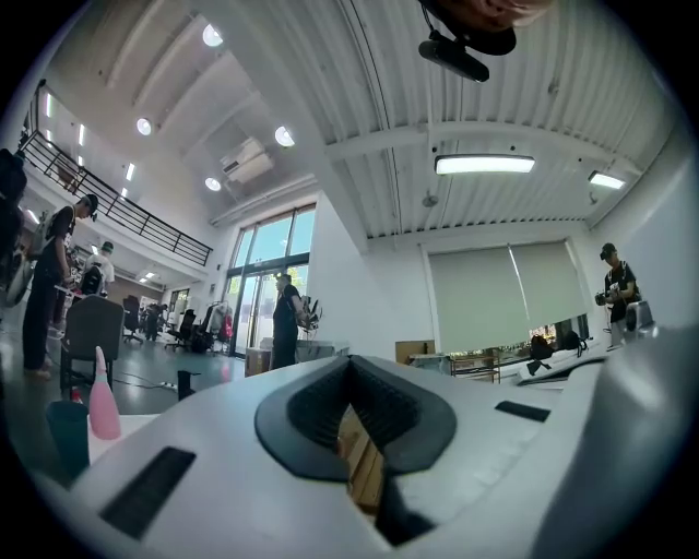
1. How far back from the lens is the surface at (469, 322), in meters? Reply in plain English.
The surface at (469, 322) has a depth from the camera of 2.165 meters.
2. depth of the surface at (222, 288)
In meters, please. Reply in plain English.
Seen from the camera, the surface at (222, 288) lies at a depth of 4.414 meters.
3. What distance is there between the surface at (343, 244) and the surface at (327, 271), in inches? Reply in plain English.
Between the surface at (343, 244) and the surface at (327, 271), the distance is 25.0 inches.
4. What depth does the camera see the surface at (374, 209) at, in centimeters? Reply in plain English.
The surface at (374, 209) appears at a camera distance of 223.7 centimeters.
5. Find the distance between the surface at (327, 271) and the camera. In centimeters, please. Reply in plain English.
Along the camera's viewing axis, the surface at (327, 271) is 311.7 centimeters out.
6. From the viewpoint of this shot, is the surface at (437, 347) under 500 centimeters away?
Yes
